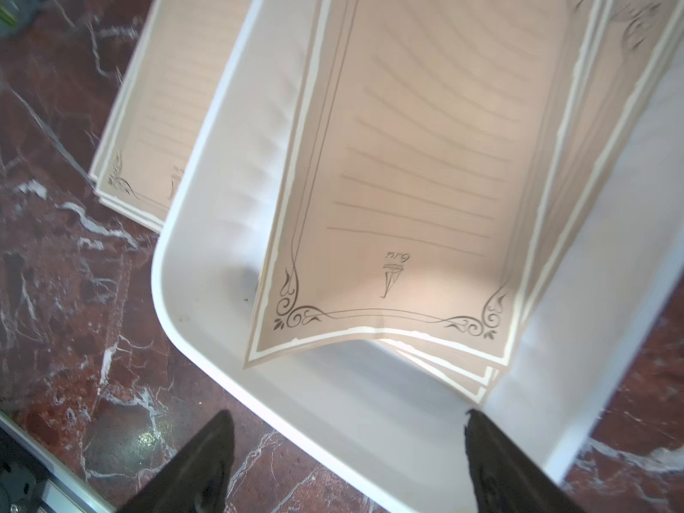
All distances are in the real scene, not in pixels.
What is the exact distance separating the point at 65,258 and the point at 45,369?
0.373ft

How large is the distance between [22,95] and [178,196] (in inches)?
13.45

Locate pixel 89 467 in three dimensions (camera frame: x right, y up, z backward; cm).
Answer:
(-25.2, -19.7, -29.1)

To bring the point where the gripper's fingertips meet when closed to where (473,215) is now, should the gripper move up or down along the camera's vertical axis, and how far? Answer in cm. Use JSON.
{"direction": "up", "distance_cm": 7.8}

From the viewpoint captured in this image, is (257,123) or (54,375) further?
(54,375)

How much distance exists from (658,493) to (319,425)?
8.26 inches

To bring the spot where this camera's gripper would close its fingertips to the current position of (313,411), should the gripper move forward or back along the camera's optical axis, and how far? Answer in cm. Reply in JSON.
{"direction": "forward", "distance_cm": 8.1}

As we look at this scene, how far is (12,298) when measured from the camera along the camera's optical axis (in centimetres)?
33.7

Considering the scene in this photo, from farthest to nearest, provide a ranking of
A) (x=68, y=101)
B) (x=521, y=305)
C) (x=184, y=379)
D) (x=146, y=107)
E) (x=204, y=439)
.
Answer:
1. (x=68, y=101)
2. (x=146, y=107)
3. (x=184, y=379)
4. (x=521, y=305)
5. (x=204, y=439)

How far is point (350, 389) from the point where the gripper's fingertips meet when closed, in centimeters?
11.5

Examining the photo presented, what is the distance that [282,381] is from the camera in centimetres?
18.7

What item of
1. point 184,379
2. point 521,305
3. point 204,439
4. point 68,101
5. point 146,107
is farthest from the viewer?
point 68,101

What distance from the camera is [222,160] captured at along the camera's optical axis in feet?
0.65

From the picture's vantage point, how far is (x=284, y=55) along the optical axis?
20.0 centimetres

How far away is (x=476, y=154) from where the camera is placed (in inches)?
7.70

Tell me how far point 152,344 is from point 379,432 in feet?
0.75

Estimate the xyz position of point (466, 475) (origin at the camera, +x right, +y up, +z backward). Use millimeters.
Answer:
(72, -118, -164)

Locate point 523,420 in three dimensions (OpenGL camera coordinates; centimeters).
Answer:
(10.4, -8.8, -16.3)

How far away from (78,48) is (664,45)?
52.1 centimetres

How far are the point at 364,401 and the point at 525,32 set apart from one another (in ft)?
0.86

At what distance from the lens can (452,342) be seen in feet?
0.66

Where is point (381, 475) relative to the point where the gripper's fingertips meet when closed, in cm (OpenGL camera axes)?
(1.9, -5.8, -5.9)

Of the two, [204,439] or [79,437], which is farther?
[79,437]

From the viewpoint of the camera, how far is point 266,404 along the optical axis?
16.5cm

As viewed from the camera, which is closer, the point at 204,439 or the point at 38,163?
the point at 204,439

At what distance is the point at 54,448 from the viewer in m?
0.31

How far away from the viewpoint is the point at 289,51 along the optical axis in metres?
0.20
